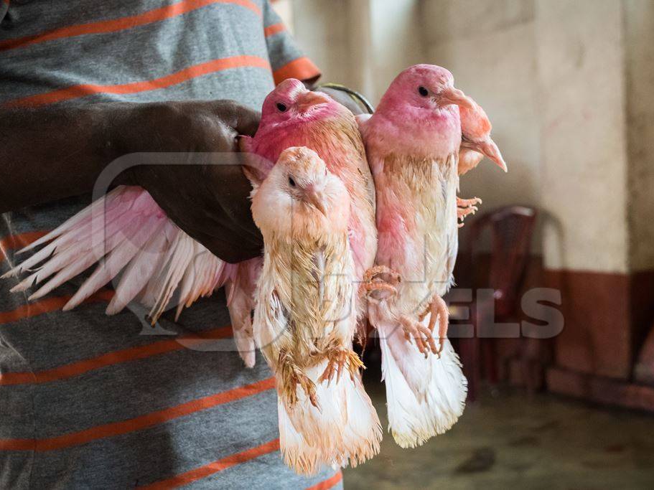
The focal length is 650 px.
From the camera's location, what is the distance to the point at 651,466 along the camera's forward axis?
2650mm

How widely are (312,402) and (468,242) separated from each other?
3493 mm

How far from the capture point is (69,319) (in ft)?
2.27

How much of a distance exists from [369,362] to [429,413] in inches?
24.5

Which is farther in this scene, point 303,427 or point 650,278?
point 650,278

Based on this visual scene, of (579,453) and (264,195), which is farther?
(579,453)

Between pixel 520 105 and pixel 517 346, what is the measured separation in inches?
55.2

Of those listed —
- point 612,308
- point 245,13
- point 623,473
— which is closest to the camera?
point 245,13

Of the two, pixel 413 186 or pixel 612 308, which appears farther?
pixel 612 308

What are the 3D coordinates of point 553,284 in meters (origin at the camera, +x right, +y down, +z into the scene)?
(1.22, 0.21, 3.49)

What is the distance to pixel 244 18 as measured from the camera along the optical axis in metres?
0.82

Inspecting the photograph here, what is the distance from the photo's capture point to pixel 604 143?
319 centimetres

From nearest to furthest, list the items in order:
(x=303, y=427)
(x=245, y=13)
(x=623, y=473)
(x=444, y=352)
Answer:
1. (x=303, y=427)
2. (x=444, y=352)
3. (x=245, y=13)
4. (x=623, y=473)

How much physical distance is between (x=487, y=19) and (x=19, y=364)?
376 centimetres

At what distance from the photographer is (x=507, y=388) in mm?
3714

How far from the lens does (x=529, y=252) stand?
373 centimetres

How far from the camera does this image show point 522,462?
276 cm

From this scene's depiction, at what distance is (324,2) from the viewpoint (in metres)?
4.20

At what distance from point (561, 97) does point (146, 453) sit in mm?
3165

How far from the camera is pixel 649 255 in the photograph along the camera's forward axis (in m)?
3.26

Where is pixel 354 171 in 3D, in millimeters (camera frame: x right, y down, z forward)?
(24, -64, 556)

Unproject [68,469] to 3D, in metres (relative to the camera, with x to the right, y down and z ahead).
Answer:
(-0.28, 0.24, 0.69)

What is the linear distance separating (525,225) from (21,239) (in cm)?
330
